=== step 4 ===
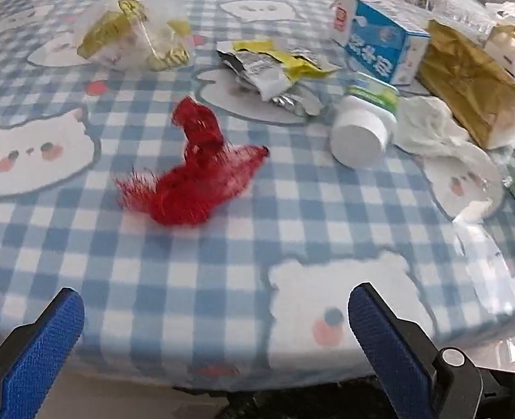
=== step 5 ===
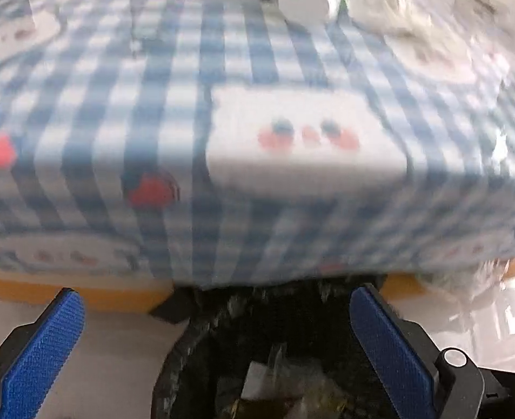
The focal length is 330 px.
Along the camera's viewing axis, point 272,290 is 31.7 cm out.
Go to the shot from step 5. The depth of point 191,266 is 22.5 cm.
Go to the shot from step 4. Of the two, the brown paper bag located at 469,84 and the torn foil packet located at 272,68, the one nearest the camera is the torn foil packet.
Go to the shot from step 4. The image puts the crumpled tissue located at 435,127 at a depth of 24.1 cm.
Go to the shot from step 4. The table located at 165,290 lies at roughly 15.9 cm from the camera.
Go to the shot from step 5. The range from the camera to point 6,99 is 14.3 cm.
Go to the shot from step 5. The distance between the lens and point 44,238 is 17.8 cm.
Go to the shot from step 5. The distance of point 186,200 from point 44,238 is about 10.5 cm.
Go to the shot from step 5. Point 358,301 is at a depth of 10.9 cm.
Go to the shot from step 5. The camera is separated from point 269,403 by 38.6 cm.
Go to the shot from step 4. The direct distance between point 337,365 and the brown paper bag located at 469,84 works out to 31.3 cm.
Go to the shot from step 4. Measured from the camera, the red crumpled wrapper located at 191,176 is 17.9 cm away.
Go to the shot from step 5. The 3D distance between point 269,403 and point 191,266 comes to 27.8 cm.
